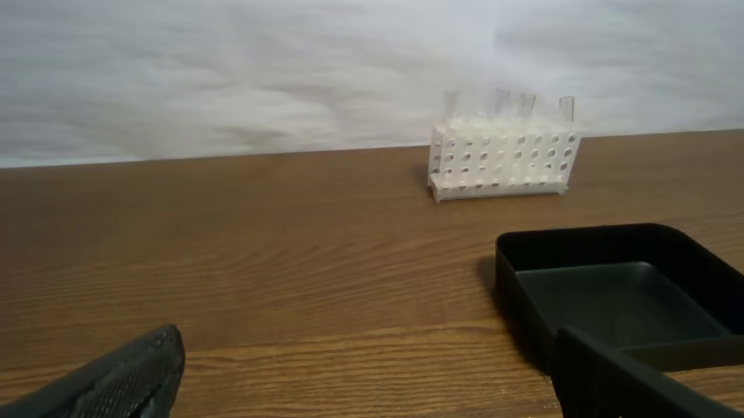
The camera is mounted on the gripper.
Q1. Pick whichever of the rack at column 503, row 163 and the tray at column 615, row 295 is closer to the fingertips.
A1. The nearer one: the tray.

